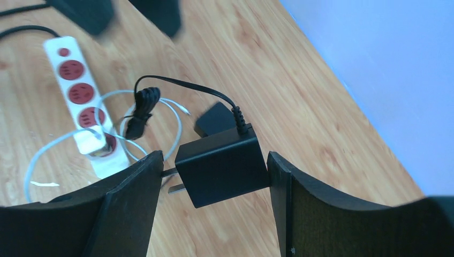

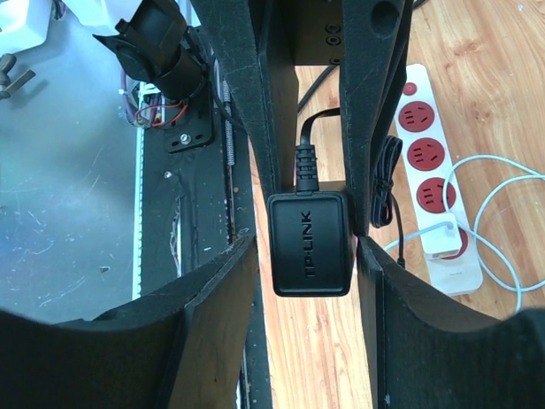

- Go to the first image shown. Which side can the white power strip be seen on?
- Left.
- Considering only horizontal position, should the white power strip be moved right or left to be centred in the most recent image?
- Left.
